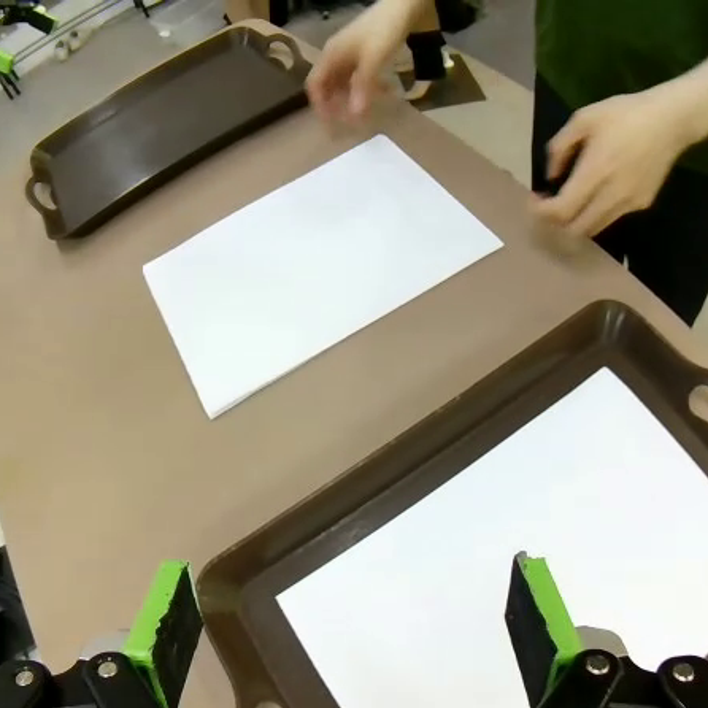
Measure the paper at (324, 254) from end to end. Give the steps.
True size ≈ 29.6 cm
Edges: (175, 343), (440, 186)
Size in pixels = sqrt((440 - 175)^2 + (343 - 186)^2) = 308 px
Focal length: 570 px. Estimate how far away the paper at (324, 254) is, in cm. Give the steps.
Depth = focal length * true size / size in pixels = 570 * 29.6 / 308 = 54.8 cm
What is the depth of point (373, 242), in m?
0.52
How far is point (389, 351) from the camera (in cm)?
45.9
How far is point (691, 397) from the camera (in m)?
0.37
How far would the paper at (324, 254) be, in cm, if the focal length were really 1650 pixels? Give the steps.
Depth = focal length * true size / size in pixels = 1650 * 29.6 / 308 = 158.6 cm
